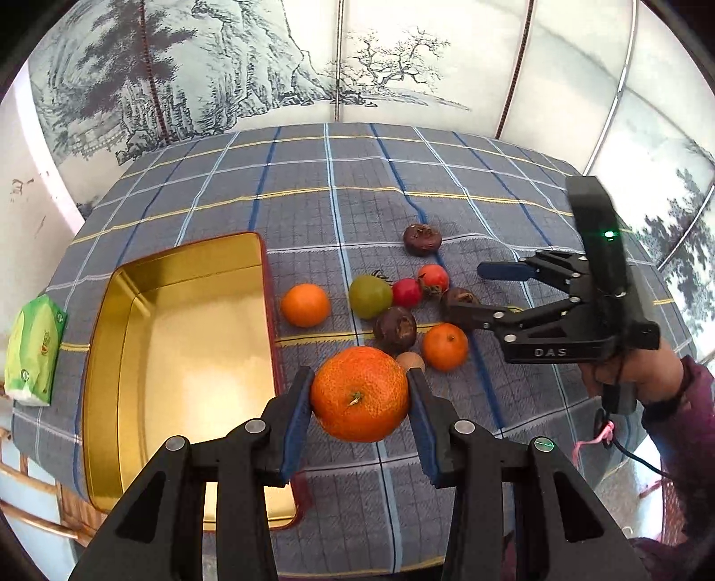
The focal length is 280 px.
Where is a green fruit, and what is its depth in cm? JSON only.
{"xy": [371, 295], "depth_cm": 22.6}
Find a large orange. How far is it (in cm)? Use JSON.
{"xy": [358, 394], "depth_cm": 9.6}
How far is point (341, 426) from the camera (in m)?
0.095
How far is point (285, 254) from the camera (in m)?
0.288
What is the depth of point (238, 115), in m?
0.560
